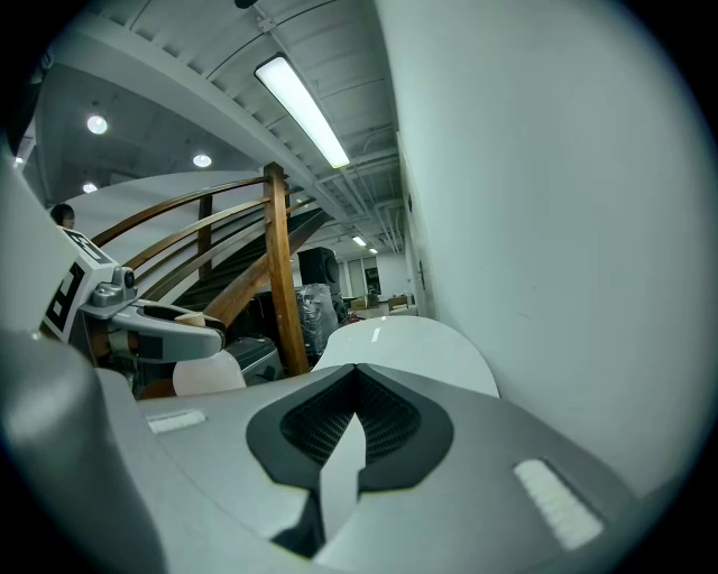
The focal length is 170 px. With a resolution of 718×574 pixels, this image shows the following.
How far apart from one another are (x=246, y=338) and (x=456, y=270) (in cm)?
142.6

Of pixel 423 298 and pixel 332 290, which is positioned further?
pixel 332 290

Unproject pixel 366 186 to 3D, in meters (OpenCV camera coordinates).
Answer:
(0.136, -1.307, 2.115)

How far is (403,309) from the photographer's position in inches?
153.51

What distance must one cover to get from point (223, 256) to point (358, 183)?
7.134 ft

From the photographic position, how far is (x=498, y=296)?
305mm

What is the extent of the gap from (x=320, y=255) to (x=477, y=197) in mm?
2415

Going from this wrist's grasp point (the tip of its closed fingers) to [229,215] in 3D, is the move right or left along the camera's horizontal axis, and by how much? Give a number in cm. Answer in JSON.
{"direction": "left", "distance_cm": 84.9}

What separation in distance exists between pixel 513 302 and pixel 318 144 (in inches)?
62.55

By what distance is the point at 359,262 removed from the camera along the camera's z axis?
4.025 m

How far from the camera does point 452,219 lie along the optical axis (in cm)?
52.3

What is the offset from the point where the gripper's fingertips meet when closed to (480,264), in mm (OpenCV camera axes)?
(323, -103, 269)

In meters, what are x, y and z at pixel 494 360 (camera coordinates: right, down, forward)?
(0.335, 0.187, 0.327)

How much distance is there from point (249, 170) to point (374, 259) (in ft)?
10.981

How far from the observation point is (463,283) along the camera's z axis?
0.520 m

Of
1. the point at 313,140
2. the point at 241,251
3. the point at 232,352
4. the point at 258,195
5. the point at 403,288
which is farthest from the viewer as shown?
the point at 403,288

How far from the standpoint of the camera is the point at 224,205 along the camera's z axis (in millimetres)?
2055

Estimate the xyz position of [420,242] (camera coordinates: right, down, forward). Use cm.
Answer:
(61.1, -39.2, 155.1)

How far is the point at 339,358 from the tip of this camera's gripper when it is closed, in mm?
529

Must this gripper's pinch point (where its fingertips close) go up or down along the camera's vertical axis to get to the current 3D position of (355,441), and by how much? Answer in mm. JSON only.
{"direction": "down", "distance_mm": 220}

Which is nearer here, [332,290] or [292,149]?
[292,149]

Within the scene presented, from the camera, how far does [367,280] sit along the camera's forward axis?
4.254 metres

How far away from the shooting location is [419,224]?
4.372 feet

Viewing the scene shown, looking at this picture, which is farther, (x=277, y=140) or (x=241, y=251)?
(x=241, y=251)

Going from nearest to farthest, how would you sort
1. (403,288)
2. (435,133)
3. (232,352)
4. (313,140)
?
(435,133) → (232,352) → (313,140) → (403,288)

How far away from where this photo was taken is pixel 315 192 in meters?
2.038

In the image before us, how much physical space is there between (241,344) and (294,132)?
1.877 m
